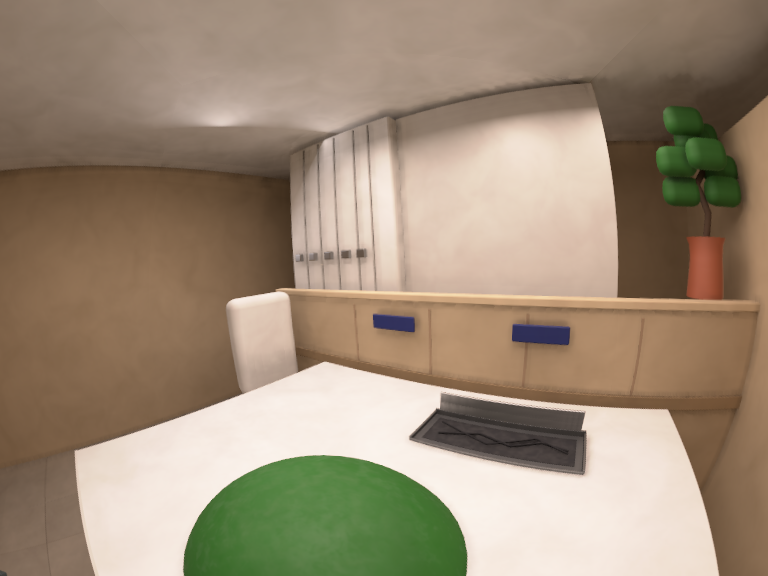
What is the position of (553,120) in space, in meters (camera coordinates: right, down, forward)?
(1.068, -1.056, 1.468)

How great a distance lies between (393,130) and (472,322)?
1.540 meters

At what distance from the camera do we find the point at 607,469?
751 mm

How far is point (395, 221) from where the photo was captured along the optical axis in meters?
2.132

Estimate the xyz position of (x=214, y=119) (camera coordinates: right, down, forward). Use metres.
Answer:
(-1.277, -1.270, 1.752)

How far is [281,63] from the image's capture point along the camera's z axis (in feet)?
4.179

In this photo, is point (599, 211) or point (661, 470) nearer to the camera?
point (661, 470)

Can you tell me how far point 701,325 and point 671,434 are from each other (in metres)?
0.584

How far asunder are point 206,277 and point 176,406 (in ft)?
4.918

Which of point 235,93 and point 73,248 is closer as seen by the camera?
point 235,93

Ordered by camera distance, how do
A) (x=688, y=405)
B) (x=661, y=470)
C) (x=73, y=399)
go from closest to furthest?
(x=661, y=470), (x=688, y=405), (x=73, y=399)

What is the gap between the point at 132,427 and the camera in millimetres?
2081

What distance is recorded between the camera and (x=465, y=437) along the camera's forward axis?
116.5 centimetres

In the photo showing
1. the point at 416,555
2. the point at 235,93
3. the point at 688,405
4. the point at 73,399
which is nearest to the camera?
the point at 416,555

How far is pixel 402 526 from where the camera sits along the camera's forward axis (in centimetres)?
55.9

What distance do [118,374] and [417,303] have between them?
293.8 cm

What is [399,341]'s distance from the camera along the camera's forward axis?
1.973 m

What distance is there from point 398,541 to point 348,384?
1351 mm

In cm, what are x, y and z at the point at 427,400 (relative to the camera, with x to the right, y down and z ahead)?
(24.1, 62.2, 156.3)

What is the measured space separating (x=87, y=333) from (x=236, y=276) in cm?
187.8

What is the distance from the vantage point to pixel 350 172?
229.7 centimetres

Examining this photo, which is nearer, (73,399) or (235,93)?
(235,93)

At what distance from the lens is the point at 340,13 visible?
0.936 meters
